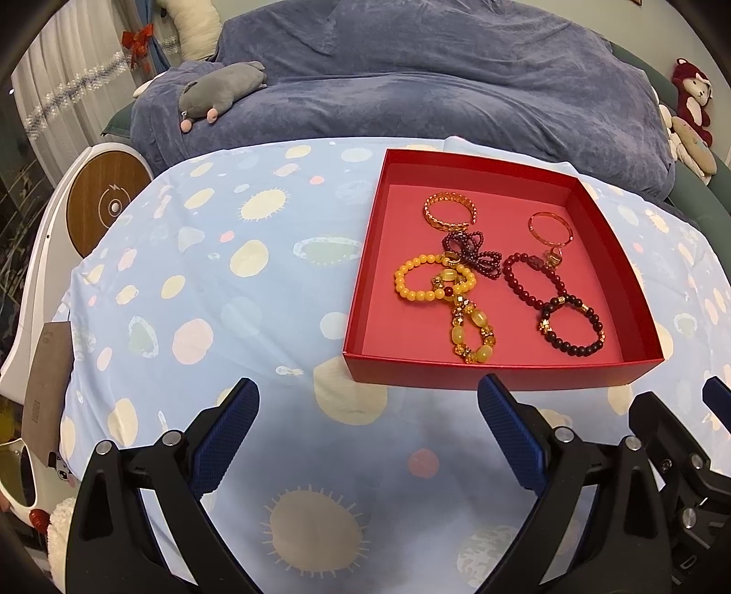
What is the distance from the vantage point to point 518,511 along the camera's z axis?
0.401 ft

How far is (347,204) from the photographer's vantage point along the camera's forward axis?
0.303 m

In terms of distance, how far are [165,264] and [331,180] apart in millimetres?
235

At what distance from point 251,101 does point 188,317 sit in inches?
38.24

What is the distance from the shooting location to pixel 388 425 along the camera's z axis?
16.9cm

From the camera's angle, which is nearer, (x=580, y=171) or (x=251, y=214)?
(x=251, y=214)

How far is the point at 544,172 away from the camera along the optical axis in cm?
25.8

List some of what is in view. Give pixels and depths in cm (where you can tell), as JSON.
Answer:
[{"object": "gold chain bangle", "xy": [450, 213]}, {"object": "red bead bracelet", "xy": [532, 274]}, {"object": "thin orange bangle", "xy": [551, 229]}, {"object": "red box", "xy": [503, 366], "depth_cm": 13.5}, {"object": "dark bead bracelet", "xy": [574, 327]}, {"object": "yellow bead bracelet", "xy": [432, 279]}]

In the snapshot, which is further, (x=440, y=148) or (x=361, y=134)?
(x=361, y=134)

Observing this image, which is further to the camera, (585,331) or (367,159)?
(367,159)

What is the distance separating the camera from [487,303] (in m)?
0.216

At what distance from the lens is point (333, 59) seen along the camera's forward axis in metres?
0.899

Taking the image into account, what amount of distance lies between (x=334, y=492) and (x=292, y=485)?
0.092 feet

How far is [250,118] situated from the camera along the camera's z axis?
0.750m

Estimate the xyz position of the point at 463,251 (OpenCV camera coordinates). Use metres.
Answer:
(0.089, -0.041, 0.244)

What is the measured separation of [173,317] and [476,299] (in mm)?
282

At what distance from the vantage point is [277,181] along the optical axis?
0.350 meters

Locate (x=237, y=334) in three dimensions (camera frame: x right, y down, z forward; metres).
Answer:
(-0.107, 0.031, 0.215)
